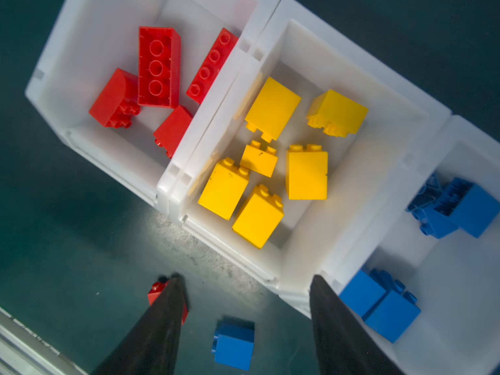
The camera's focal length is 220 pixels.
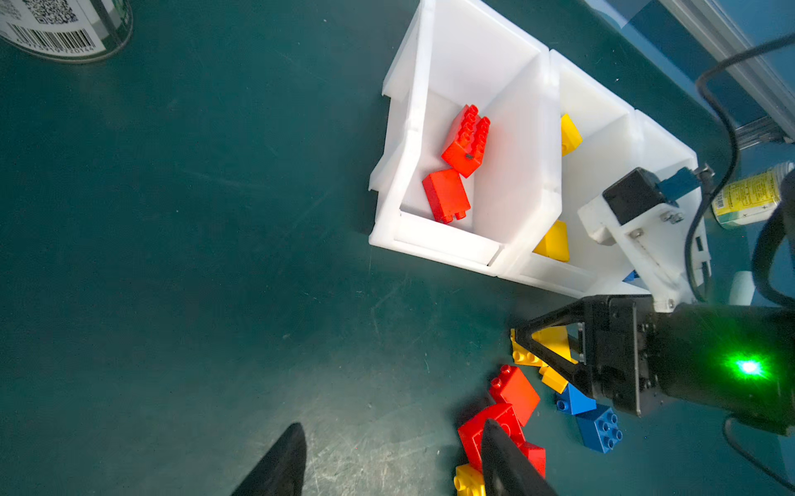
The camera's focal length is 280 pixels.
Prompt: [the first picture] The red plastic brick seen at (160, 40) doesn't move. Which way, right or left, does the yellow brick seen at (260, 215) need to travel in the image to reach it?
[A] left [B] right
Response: [A] left

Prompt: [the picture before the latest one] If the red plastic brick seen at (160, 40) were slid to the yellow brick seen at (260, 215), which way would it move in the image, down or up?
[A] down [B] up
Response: [A] down

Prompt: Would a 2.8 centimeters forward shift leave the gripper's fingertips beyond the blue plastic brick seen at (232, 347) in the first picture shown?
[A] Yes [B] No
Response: [B] No

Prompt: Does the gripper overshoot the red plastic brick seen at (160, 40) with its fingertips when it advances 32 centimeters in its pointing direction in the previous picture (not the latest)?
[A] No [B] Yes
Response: [B] Yes

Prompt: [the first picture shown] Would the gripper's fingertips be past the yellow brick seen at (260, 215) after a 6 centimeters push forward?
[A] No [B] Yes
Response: [A] No

